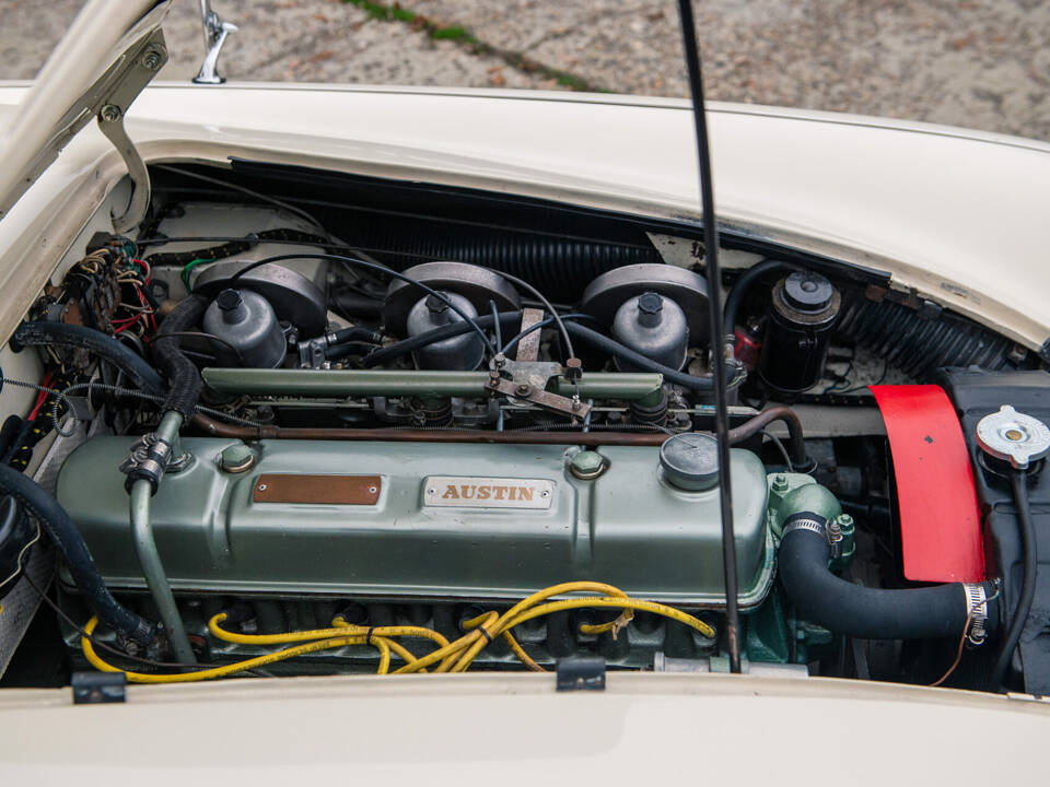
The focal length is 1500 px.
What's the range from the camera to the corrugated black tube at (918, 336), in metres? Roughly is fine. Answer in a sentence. The camera is separated from the corrugated black tube at (918, 336) by 1.46m.
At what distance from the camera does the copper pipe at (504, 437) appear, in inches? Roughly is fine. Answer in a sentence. The range from the camera to the copper pipe at (504, 437) is 52in.
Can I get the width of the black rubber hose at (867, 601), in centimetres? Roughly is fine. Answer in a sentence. Side to side, the width of the black rubber hose at (867, 601) is about 4cm.
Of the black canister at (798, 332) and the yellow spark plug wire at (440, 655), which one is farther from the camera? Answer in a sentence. Comparing the yellow spark plug wire at (440, 655) with the black canister at (798, 332), the object at greater depth is the black canister.
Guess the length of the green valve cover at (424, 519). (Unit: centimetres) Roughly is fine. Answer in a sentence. Tip to tip, the green valve cover at (424, 519) measures about 60cm.
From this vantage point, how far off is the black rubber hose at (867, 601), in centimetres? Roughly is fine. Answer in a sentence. From the viewpoint of this photo, the black rubber hose at (867, 601) is 120cm away.
